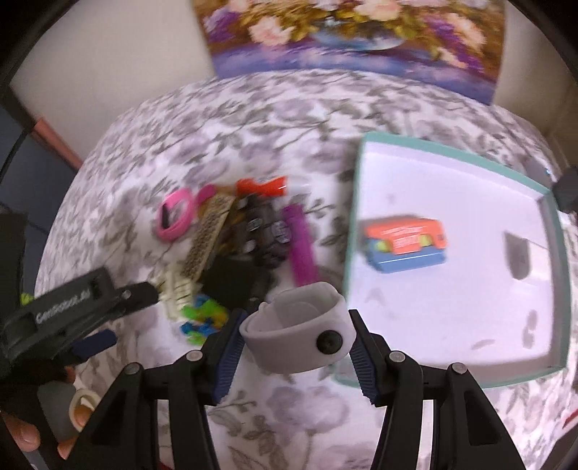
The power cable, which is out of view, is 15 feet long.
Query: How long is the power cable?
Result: The power cable is 15 feet long.
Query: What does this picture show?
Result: It shows a black gripper holding a white object over a floral tablecloth, beside a pile of small items and a teal-rimmed white bin.
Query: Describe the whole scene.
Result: A black gripper holds a white rounded object above a table covered with a floral cloth. Behind it is a pile of small colourful items, and to the right is a white bin with a teal rim holding a red and blue block-like object and a small grey item. A strip with a colourful flower picture runs along the top of the view.
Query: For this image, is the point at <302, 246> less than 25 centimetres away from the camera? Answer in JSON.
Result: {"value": true}
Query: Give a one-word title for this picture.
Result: Gripping
